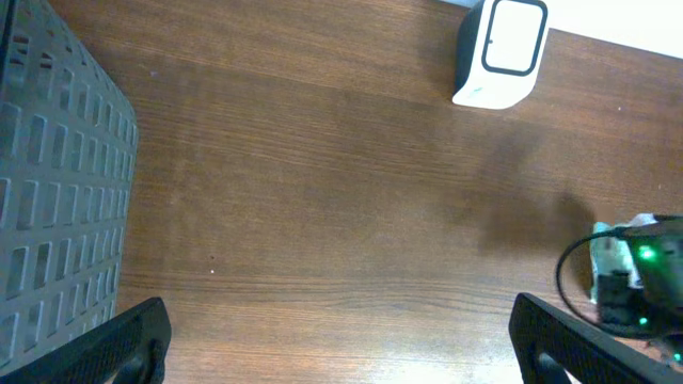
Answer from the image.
The scanner closer than pixel x=652, y=166?
Yes.
Is the camera more than 0.3 metres away from pixel x=236, y=143?
Yes.
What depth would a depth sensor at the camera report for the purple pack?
Not in the image.
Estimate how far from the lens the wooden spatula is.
Not in view.
Give me the direct distance from pixel x=402, y=293 to pixel x=138, y=287.
0.318 metres.
